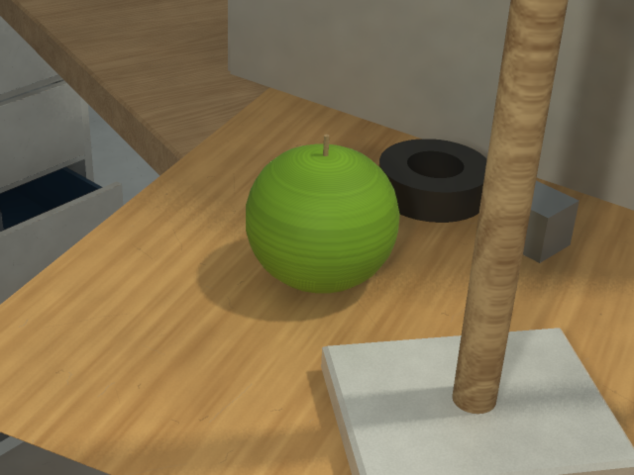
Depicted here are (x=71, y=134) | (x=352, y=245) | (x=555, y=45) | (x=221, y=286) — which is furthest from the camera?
(x=71, y=134)

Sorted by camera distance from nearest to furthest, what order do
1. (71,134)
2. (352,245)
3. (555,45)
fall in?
(555,45) → (352,245) → (71,134)

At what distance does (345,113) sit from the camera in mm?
679

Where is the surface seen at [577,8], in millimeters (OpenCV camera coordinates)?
(139, -122, 558)

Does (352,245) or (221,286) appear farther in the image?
(221,286)

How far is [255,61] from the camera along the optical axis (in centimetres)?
70.7

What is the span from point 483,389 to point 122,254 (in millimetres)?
209

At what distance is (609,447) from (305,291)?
16.0 centimetres

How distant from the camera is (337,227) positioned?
18.31 inches

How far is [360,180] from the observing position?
0.474 metres

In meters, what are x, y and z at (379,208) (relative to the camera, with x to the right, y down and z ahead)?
(0.029, -0.013, 0.476)

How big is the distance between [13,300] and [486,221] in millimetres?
238

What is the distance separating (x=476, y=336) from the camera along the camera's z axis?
39.7cm

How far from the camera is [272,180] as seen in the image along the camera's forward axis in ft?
1.569

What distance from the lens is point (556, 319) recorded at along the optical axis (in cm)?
49.8

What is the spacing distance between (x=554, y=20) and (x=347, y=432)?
0.176m

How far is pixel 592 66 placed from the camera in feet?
1.859

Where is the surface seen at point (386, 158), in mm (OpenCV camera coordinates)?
(39, -44, 588)

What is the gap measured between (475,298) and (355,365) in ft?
0.235

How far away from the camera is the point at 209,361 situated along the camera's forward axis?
0.459 meters

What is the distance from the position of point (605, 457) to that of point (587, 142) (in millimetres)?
238

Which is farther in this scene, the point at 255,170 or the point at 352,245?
the point at 255,170
